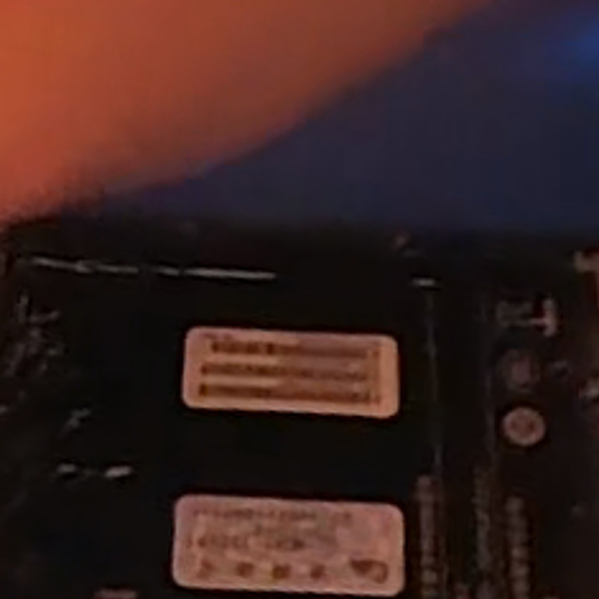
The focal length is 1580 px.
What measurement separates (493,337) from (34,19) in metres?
0.102

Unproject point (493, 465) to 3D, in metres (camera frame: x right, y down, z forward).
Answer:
(0.027, 0.023, 0.223)

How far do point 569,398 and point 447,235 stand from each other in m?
0.030

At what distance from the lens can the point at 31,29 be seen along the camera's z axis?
15.2cm

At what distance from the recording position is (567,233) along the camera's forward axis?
241 millimetres

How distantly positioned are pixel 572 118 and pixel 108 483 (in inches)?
3.73

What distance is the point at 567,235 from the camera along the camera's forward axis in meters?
0.241

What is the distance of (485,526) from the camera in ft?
0.716

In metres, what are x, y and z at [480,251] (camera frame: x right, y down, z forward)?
(0.027, -0.007, 0.238)

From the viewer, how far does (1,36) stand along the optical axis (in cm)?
15.2

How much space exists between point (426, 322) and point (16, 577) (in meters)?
0.069

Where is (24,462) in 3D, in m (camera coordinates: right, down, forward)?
(-0.038, 0.022, 0.217)

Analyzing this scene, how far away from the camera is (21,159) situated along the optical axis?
159 millimetres

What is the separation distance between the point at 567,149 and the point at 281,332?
0.057m

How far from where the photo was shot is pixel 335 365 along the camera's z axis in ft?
0.747

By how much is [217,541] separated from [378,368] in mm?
34

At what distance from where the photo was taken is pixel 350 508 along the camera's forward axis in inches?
8.58

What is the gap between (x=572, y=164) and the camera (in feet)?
0.814
